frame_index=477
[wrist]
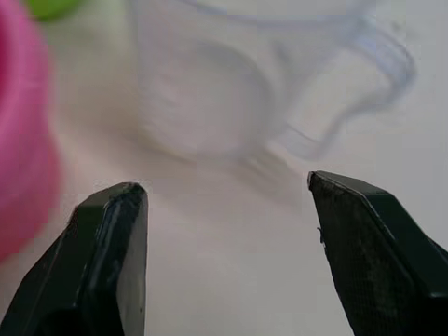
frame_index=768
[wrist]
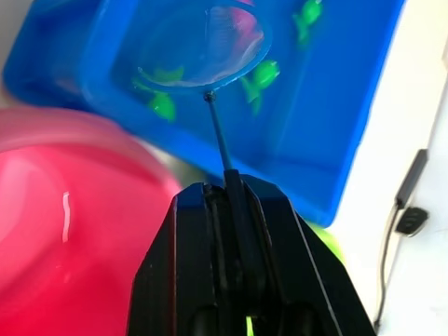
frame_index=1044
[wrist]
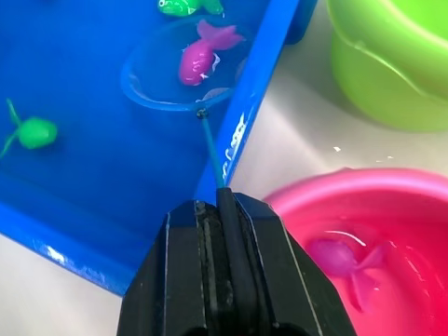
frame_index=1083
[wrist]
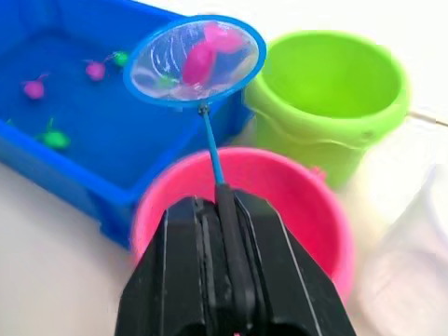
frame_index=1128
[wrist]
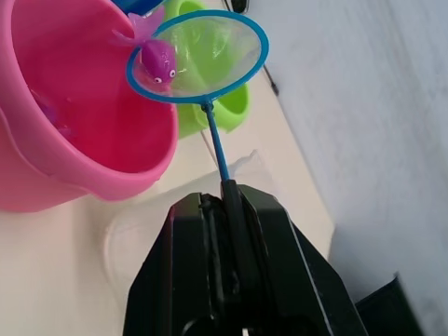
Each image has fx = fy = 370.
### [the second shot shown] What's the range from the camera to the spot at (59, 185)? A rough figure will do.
The spot at (59, 185) sits about 15cm away.

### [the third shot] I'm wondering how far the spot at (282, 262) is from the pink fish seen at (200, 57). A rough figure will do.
They're about 15cm apart.

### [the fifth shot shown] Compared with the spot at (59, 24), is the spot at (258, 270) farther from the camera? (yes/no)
No.

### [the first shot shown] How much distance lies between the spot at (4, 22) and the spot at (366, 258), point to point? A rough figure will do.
I get 12cm.

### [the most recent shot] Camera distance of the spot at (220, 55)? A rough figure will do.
Around 19cm.

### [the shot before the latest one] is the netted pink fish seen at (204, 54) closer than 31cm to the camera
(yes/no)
Yes.

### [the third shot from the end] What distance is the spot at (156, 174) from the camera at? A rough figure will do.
Around 19cm.

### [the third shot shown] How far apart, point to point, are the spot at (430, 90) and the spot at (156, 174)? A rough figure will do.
That's roughly 13cm.

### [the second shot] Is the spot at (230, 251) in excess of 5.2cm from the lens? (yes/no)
Yes.

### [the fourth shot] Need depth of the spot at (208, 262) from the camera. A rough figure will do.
Somewhere near 6cm.

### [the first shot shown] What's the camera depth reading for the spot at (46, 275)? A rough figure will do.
Somewhere near 6cm.

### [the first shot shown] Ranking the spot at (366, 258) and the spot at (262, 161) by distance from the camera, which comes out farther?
The spot at (262, 161) is more distant.

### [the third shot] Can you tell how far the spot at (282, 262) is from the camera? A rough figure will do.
6cm, roughly.

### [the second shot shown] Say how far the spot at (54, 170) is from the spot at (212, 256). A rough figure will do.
Best guess: 11cm.

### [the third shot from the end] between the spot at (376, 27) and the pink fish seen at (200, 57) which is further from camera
The pink fish seen at (200, 57) is the more distant one.

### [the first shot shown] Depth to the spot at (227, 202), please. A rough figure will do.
Maybe 18cm.

